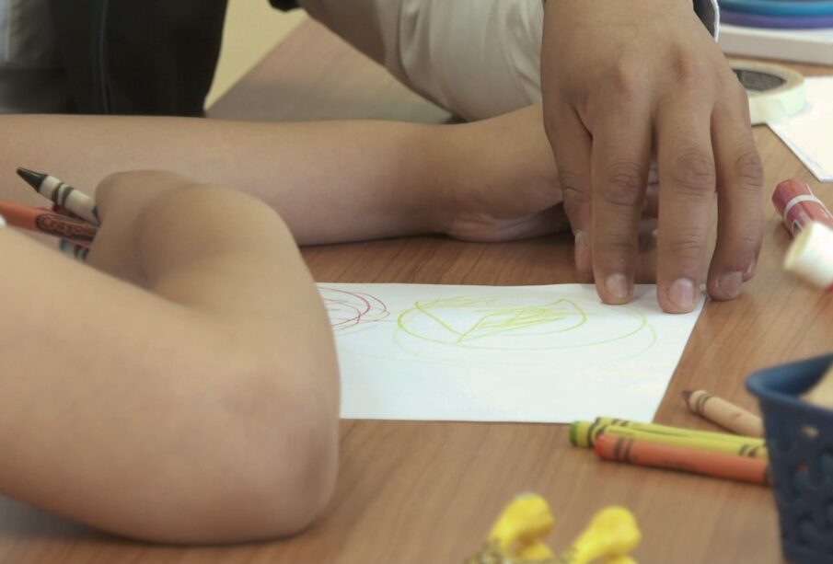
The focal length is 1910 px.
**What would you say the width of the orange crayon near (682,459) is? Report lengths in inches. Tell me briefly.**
About 0.4 inches, judging by the image.

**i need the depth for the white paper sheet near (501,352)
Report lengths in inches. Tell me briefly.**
34.1 inches or so.

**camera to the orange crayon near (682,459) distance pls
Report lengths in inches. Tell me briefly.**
It's about 28.9 inches away.

